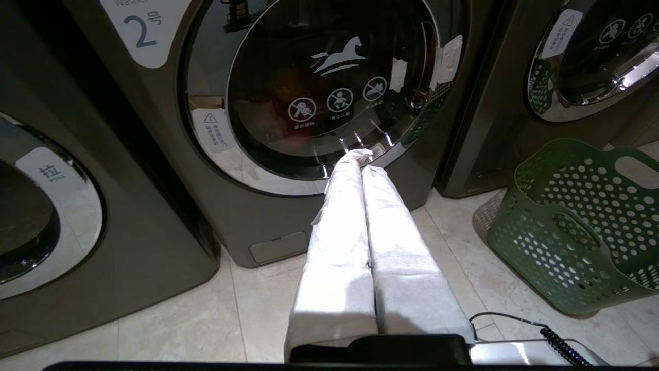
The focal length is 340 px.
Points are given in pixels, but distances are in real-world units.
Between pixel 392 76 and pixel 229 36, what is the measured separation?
12.53 inches

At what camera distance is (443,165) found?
1071 mm

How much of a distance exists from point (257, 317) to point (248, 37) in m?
0.77

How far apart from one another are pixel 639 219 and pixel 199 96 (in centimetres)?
104.6

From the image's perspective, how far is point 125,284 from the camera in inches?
32.10

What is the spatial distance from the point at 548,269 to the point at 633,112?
0.63m

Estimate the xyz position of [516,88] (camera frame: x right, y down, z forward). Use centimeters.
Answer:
(43.9, -24.1, 77.2)

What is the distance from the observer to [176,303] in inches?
39.50

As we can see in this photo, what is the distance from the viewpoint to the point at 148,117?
505 mm

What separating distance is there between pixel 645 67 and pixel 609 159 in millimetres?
259

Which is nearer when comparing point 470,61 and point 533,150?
point 470,61

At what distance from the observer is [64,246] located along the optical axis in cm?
63.8

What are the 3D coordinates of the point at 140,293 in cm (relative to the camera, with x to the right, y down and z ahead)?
(-49.4, 27.0, 87.6)

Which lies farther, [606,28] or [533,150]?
[533,150]

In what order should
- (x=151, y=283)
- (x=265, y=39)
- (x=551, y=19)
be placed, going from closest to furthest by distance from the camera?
(x=265, y=39)
(x=551, y=19)
(x=151, y=283)

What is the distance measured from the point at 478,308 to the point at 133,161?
92.9 cm

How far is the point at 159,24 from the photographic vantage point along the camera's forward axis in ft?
1.33

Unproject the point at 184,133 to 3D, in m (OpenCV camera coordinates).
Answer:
(-0.233, -0.094, 0.539)

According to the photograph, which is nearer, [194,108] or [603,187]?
[194,108]

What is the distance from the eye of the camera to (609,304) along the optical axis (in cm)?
75.9

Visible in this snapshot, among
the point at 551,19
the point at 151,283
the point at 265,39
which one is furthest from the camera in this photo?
the point at 151,283

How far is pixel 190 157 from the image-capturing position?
0.58 meters

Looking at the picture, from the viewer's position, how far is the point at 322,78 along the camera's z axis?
581mm
